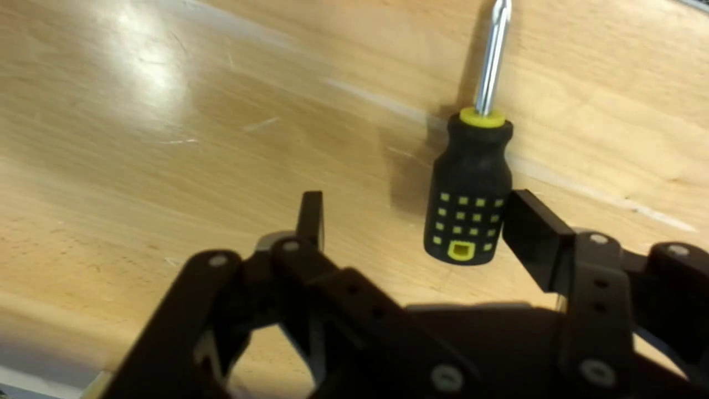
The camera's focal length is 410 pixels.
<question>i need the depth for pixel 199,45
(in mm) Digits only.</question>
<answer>149</answer>
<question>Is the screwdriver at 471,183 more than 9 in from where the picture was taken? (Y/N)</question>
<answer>N</answer>
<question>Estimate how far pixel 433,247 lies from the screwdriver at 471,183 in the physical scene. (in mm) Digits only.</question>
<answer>33</answer>
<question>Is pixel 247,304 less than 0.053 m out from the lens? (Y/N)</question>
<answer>N</answer>
